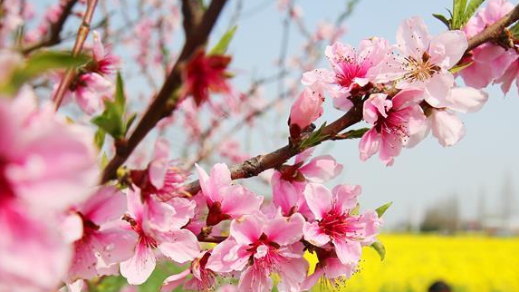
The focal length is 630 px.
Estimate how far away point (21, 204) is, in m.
0.186
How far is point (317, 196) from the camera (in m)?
0.318
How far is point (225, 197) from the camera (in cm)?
30.6
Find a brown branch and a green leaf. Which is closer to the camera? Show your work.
Brown branch: at (174, 74), depth ~ 22.3 cm
Green leaf: at (43, 67), depth ~ 18.4 cm
Compare the depths: 18.4 < 22.3
Answer: green leaf
